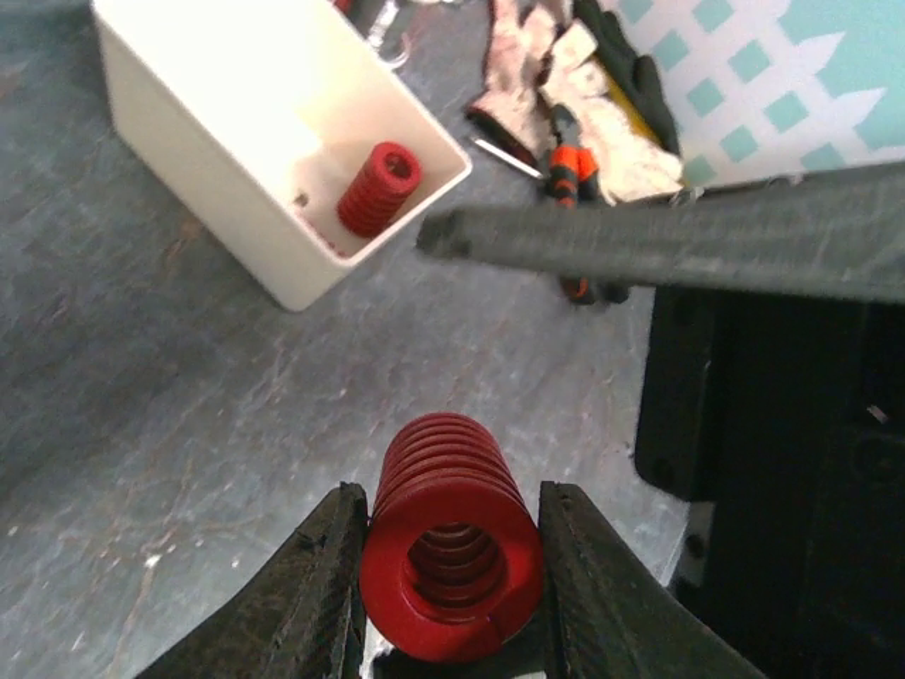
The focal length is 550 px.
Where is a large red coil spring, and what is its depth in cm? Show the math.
Position in the image: (450, 583)
Endpoints: (368, 537), (539, 537)
Apparent size = 539 - 368 = 171 px
Actual size ≈ 2.7 cm
Distance from the camera = focal length * actual size / apparent size = 550 * 2.7 / 171 = 8.7 cm
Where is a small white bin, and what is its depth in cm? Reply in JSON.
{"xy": [256, 105], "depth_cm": 31.5}
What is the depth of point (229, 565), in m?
0.23
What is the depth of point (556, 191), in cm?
40.7
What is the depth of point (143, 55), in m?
0.21
